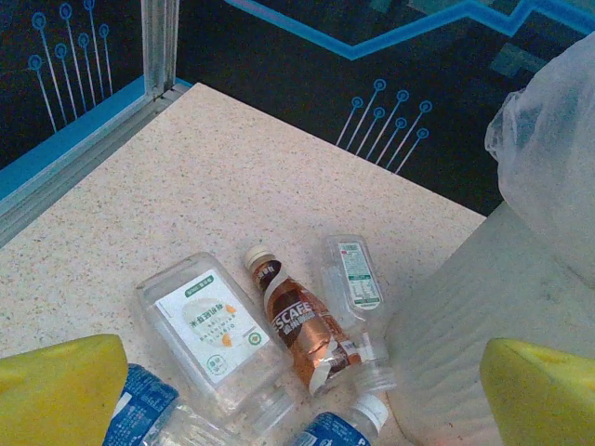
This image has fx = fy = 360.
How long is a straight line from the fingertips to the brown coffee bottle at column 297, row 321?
24.7 cm.

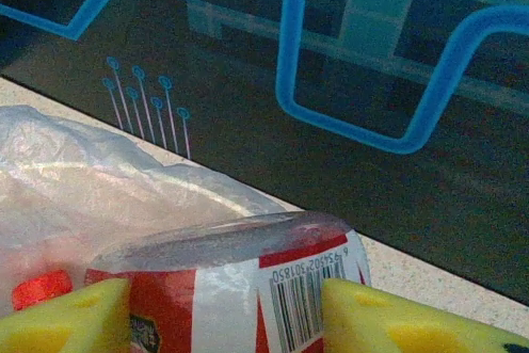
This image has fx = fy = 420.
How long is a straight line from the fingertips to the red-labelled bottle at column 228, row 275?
1.3 cm.

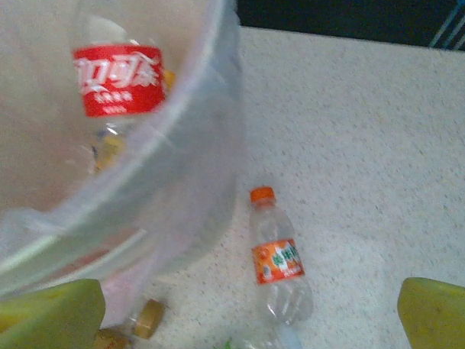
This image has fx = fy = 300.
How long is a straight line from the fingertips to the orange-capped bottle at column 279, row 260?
23.4 cm.

